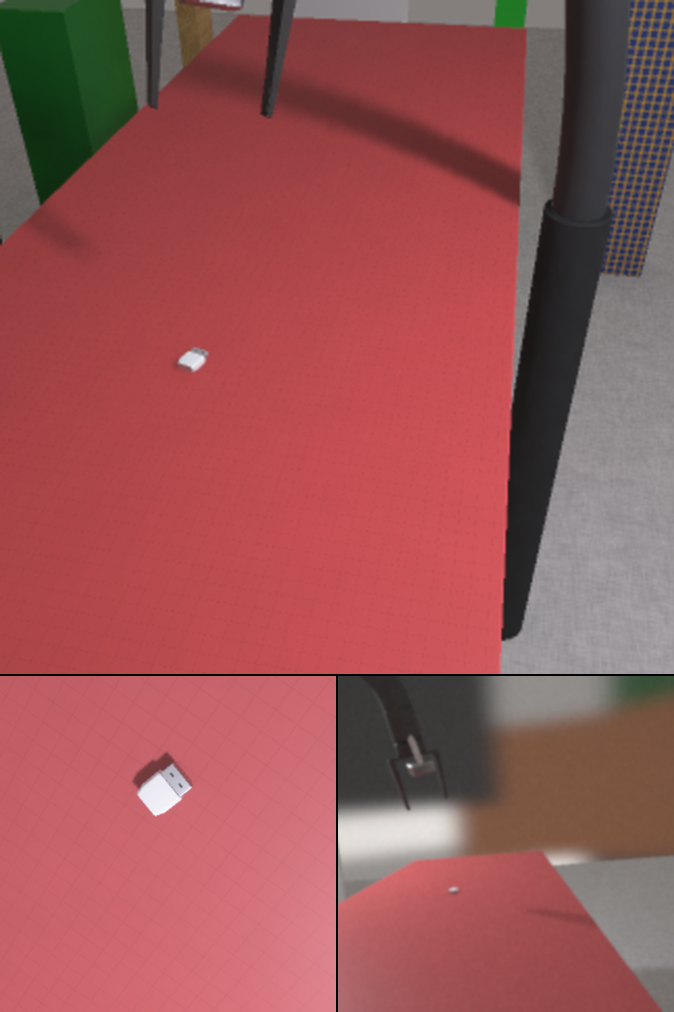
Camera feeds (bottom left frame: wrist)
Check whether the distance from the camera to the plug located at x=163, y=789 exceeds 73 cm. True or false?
false

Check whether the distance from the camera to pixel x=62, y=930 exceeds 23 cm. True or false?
true

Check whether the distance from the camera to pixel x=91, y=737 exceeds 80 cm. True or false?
false

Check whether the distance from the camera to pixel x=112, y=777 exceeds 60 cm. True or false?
false

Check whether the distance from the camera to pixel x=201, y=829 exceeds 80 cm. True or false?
false

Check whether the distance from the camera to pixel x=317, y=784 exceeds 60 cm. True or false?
false

